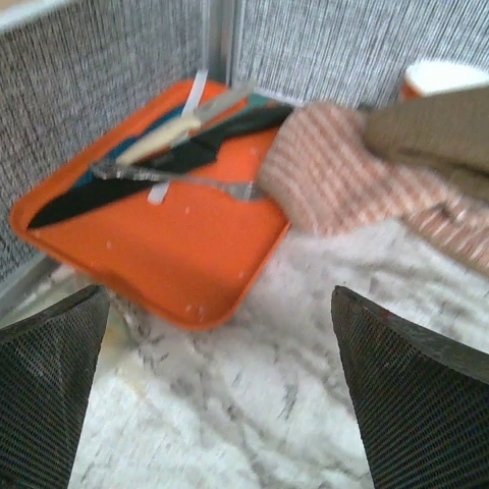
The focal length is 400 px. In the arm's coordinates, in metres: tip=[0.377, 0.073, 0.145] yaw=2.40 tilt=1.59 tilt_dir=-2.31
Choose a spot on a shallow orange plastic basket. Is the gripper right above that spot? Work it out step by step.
Shallow orange plastic basket: at (184, 257)
Going straight down, the gripper lands at: (200, 415)
Error right in the image ≈ -0.017 m
Error up in the image ≈ 0.127 m
Image right, in the arm's axes = (cos(yaw), sin(yaw)) = (cos(2.40), sin(2.40)) = (-0.737, 0.675)
Image up, in the arm's axes = (-sin(yaw), cos(yaw)) = (-0.675, -0.737)
Move = error right × image right + error up × image up = -0.017 × (-0.737, 0.675) + 0.127 × (-0.675, -0.737) = (-0.073, -0.105) m
Goal = tip + move = (0.377, 0.073) + (-0.073, -0.105) = (0.304, -0.032) m
Length of the move = √((-0.073)² + (-0.105)²) = 0.128 m
Lined up (within 0.02 m)? 0.128 ≥ 0.02, so no
